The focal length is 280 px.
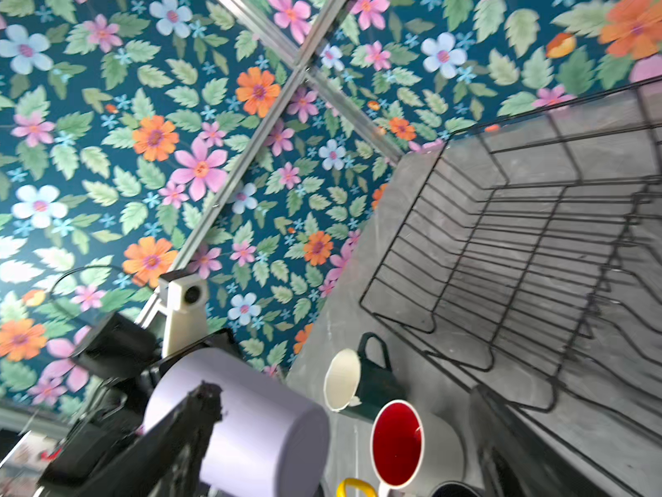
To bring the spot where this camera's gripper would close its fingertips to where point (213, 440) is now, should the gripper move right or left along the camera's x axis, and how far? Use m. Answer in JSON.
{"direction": "left", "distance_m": 0.080}

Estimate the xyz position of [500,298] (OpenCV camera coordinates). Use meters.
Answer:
(0.244, 0.066, 0.395)

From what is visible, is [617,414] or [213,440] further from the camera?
[617,414]

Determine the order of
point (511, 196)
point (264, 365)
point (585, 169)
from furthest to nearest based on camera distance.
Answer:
point (264, 365)
point (511, 196)
point (585, 169)

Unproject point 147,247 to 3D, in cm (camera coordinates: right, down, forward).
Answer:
(-46.1, -0.5, 71.4)

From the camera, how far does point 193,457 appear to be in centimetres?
8.7

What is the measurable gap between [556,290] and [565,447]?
159 mm

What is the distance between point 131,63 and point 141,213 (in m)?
0.33

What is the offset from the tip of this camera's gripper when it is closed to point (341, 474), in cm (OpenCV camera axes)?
(1.7, 31.4, 39.1)

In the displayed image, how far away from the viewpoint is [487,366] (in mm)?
371

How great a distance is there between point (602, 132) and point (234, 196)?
2.516 ft

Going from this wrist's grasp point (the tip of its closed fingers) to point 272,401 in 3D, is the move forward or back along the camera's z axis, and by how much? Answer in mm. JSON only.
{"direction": "forward", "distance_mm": 105}

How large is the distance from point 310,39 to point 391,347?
0.69 metres

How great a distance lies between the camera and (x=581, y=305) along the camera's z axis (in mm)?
314

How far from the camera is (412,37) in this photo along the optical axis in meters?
0.53

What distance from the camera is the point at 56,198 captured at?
0.64 metres

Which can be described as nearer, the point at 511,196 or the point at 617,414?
the point at 617,414

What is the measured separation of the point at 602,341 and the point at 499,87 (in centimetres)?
44.7

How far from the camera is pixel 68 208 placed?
649mm

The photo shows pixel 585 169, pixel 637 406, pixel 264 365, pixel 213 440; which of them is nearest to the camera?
pixel 213 440

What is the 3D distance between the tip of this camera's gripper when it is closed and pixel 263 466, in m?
0.12

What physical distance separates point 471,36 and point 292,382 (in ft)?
2.68

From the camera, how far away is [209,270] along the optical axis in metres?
0.78

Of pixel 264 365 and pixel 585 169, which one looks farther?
pixel 264 365

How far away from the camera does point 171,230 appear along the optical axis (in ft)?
2.40

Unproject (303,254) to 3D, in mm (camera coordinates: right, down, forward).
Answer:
(-80, 16, 872)

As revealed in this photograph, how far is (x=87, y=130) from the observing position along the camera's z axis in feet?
2.12
